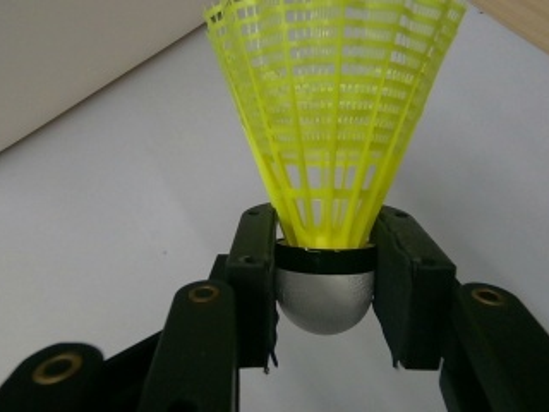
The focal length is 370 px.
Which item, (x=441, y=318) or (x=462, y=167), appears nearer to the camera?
(x=441, y=318)

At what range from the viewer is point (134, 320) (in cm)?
19.6

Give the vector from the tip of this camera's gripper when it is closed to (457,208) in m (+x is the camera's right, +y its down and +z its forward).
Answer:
(0.083, -0.005, 0.079)

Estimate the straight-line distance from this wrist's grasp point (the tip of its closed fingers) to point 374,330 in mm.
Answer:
90

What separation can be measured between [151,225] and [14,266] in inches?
3.31

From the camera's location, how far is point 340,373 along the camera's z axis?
17.1 centimetres

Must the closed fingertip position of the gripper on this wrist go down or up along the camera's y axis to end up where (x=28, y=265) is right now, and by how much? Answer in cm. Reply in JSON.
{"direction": "down", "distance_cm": 2.8}

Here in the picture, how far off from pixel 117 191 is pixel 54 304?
7.1 centimetres

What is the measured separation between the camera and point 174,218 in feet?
0.702

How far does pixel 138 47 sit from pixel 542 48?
25.7cm

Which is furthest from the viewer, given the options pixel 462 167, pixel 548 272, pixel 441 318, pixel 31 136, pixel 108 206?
pixel 31 136

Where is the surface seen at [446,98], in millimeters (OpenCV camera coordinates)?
(101, -63, 215)

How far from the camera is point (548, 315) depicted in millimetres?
166

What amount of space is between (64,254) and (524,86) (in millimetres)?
282

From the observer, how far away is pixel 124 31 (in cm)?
22.2

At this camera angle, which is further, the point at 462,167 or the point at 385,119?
the point at 462,167

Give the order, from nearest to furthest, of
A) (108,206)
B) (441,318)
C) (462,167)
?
(441,318) < (462,167) < (108,206)

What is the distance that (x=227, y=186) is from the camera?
0.216 m

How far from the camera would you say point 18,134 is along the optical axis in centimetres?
23.7

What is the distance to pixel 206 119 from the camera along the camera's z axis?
23.6 centimetres

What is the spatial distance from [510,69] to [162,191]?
0.218m

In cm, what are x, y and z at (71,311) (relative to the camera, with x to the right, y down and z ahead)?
(-10.9, 5.7, 20.3)

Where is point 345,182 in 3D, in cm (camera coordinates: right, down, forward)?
(1.5, -0.5, 7.8)

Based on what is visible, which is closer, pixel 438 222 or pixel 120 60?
pixel 438 222

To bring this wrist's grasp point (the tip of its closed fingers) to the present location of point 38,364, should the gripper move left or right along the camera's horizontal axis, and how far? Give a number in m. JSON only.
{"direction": "left", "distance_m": 0.047}

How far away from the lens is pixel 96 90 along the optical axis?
24.4cm

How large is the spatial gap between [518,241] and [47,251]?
256mm
